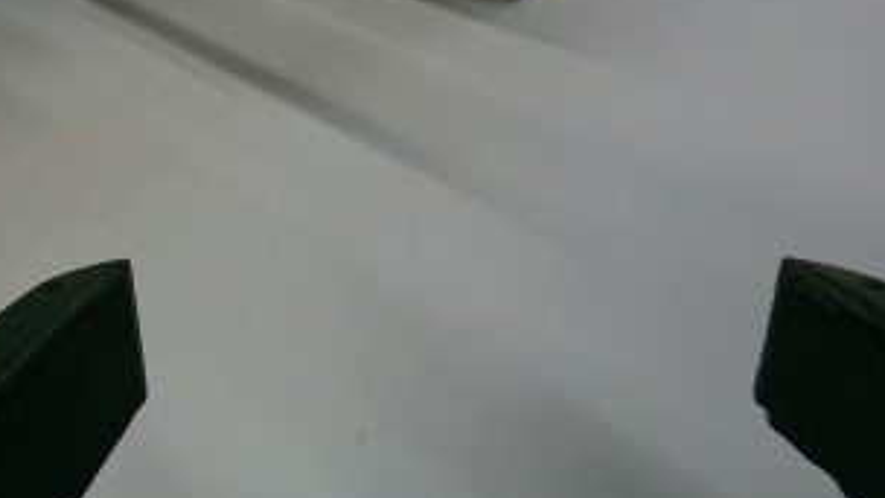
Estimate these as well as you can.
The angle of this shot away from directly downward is 35 deg.
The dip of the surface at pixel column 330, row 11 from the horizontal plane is 0 deg.
